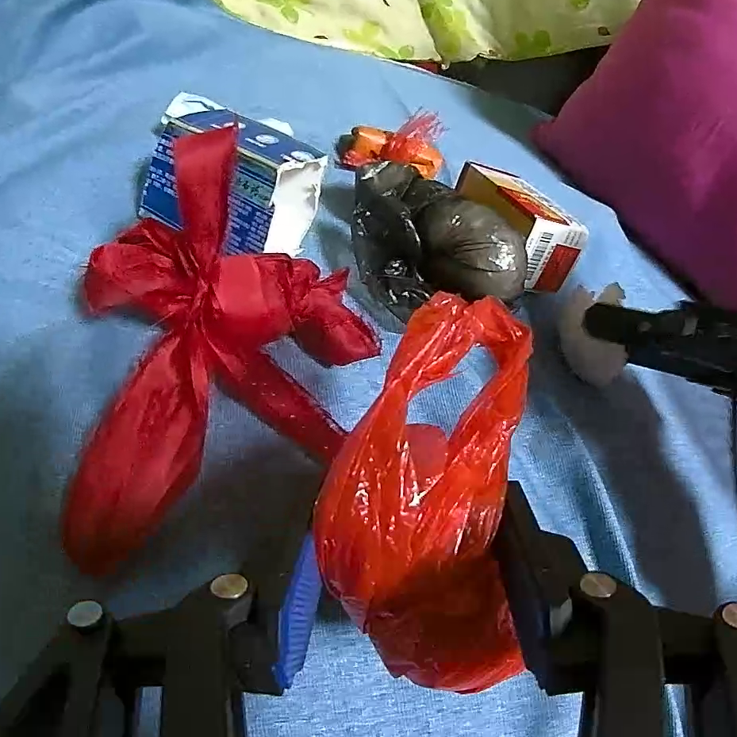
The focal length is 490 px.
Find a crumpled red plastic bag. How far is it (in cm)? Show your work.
Position in the image: (424, 500)
Edges: (319, 490), (506, 494)
Size in the image = √((506 - 319)² + (494 - 490)²) = 187 px
Real size ≈ 4.1 cm
Depth = focal length × real size / size in the image = 490 × 4.1 / 187 = 10.7 cm
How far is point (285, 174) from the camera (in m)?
0.203
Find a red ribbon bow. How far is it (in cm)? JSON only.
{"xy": [201, 301], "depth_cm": 17.9}
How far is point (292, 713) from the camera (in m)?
0.125
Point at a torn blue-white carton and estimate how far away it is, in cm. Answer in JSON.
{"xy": [247, 182], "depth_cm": 20.3}
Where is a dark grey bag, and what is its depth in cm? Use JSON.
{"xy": [446, 245], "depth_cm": 22.9}
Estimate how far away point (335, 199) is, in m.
0.293
